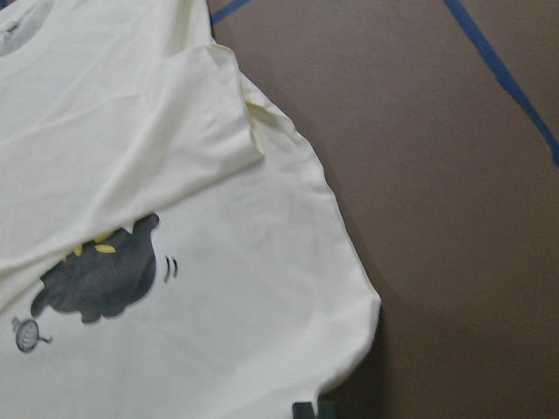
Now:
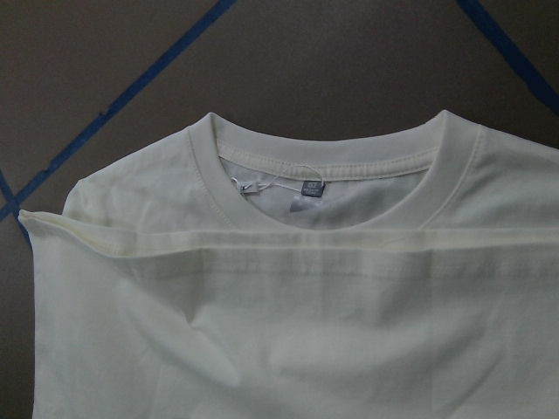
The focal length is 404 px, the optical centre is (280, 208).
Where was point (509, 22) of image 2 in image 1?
[492, 30]
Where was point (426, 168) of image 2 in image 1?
moved
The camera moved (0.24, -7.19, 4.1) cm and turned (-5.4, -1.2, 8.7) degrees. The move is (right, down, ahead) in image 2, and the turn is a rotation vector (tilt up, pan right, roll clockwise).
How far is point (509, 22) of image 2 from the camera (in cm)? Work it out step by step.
In image 1: (492, 30)
Lens distortion: small
Corrected for the turn = (492, 30) rotated by (5.4, 1.2, -8.7) degrees = (480, -53)
Disparity in y = -53 − 22 = -75 px
Pixels from centre = -53 − 208 = -261 px
Depth = (focal length × move down − pixels from centre × move ahead) ÷ disparity = (404 × (-7.19) − (-261) × 4.1) ÷ (-75) = (-2904.76 − (-1070.1)) ÷ (-75) = -1834.66 ÷ (-75) = 24.5 cm
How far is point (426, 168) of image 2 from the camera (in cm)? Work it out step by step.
In image 1: it moved, so can't triangulate
Estimated depth ≈ 25.3 cm
